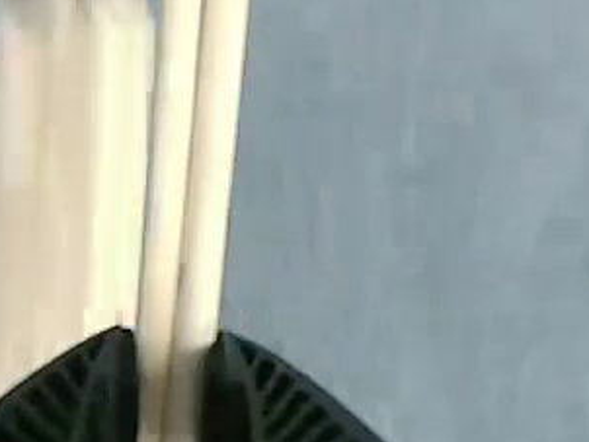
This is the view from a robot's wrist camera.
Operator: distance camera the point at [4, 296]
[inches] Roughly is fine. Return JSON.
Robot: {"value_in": 9}
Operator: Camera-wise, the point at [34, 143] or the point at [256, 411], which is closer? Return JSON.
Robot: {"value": "point at [256, 411]"}
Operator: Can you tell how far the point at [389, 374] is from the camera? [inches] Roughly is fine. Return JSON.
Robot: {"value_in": 9}
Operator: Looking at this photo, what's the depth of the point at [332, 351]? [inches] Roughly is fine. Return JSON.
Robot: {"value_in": 9}
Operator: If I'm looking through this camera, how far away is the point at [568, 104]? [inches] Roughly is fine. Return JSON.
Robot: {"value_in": 11}
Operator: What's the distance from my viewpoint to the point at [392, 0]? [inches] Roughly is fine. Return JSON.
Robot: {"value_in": 10}
